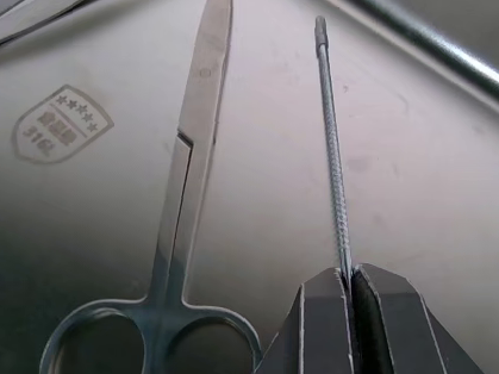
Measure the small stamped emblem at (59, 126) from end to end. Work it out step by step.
Real size ≈ 2.5 cm
Edges: (18, 155), (95, 102)
Apparent size = √((95 - 18)² + (155 - 102)²) = 93 px
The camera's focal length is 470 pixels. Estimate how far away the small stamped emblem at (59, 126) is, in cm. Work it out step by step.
Depth = focal length · real size / apparent size = 470 · 2.5 / 93 = 12.6 cm
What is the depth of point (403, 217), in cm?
11.7
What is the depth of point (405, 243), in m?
0.11
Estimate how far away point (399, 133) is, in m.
0.13
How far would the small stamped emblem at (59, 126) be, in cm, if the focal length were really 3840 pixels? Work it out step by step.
Depth = focal length · real size / apparent size = 3840 · 2.5 / 93 = 103.2 cm
